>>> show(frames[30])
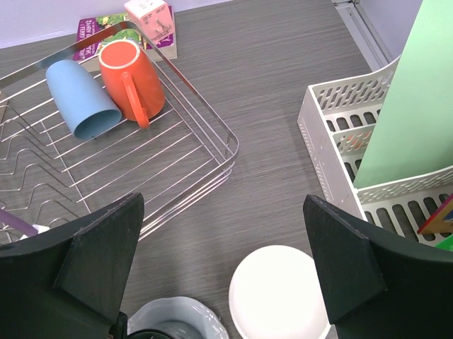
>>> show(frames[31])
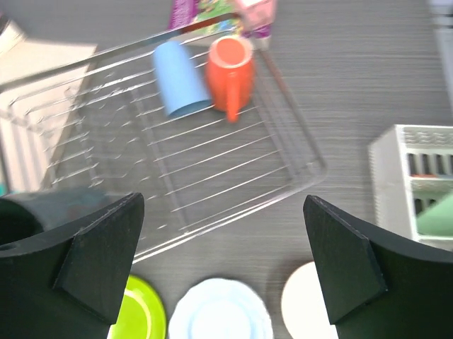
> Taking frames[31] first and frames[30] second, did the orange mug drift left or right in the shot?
left
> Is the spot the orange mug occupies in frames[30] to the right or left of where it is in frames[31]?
left
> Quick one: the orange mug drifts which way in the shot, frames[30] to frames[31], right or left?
right
